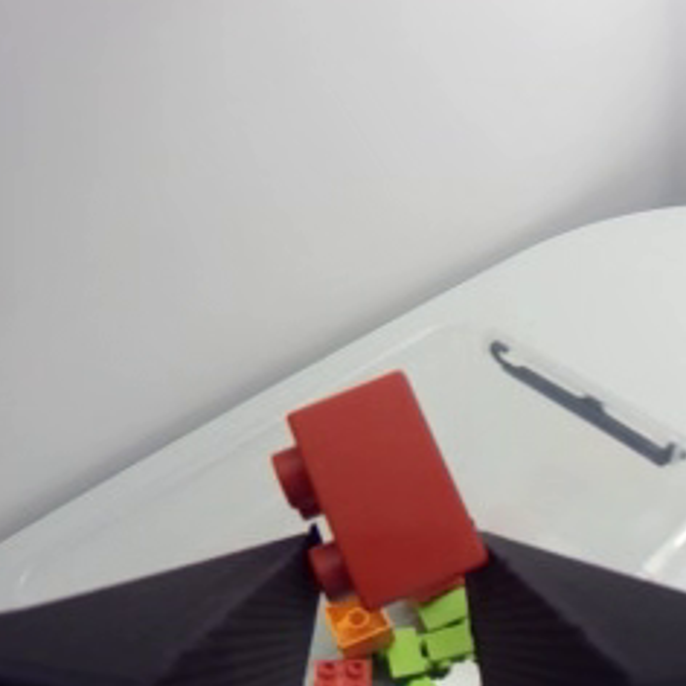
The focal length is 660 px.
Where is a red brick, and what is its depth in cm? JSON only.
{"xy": [385, 481], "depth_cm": 9.0}
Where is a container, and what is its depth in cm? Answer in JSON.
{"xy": [652, 492], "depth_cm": 29.0}
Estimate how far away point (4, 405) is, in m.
0.485
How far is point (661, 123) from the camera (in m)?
0.853
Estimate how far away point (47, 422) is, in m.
0.518
